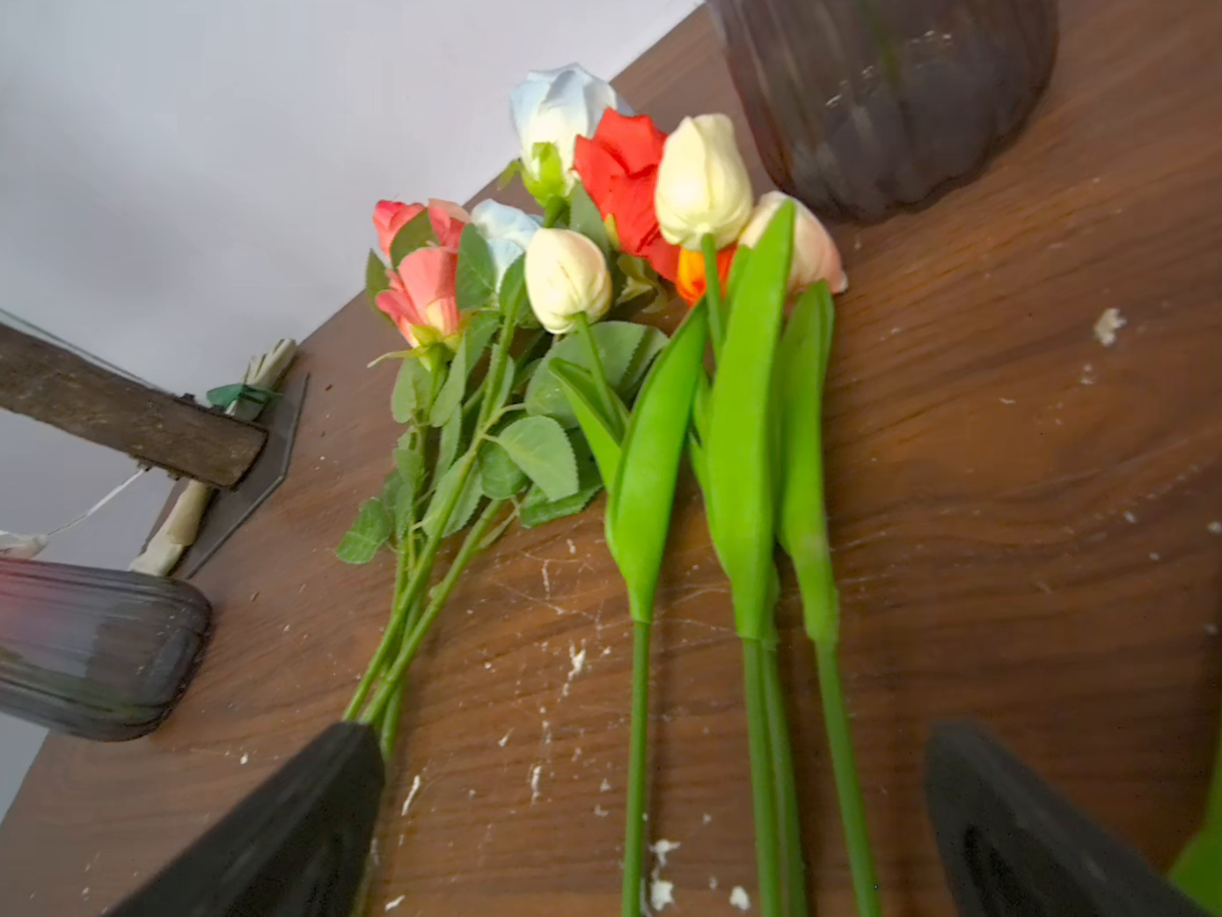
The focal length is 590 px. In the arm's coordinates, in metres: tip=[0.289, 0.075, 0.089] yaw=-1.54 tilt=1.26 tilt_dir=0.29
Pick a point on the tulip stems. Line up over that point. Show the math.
Tulip stems: at (760, 759)
Going straight down, the gripper lands at: (850, 831)
Offset right in the picture ≈ -0.014 m
Offset up in the picture ≈ 0.013 m
Picture right, in the arm's axes = (cos(yaw), sin(yaw)) = (cos(-1.54), sin(-1.54)) = (0.031, -1.000)
Picture up, in the arm's axes = (-sin(yaw), cos(yaw)) = (1.000, 0.031)
Move = offset right × picture right + offset up × picture up = -0.014 × (0.031, -1.000) + 0.013 × (1.000, 0.031) = (0.013, 0.014) m
Goal = tip + move = (0.289, 0.075) + (0.013, 0.014) = (0.302, 0.089) m
Distance to move = √(0.013² + 0.014²) = 0.019 m
Lined up before the move (within 0.02 m)? 0.019 < 0.02, so yes
